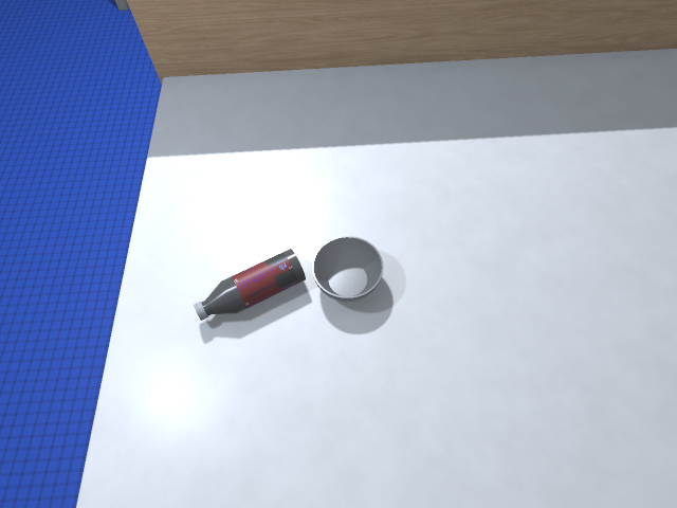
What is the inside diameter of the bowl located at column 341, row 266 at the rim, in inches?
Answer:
about 4.5 inches
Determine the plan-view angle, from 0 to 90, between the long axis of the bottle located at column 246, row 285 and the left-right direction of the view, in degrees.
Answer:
about 29°
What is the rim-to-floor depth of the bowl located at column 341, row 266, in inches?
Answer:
about 1.9 inches
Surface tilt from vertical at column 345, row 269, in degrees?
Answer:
about 90°
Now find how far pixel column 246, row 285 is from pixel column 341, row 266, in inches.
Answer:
about 6.9 inches
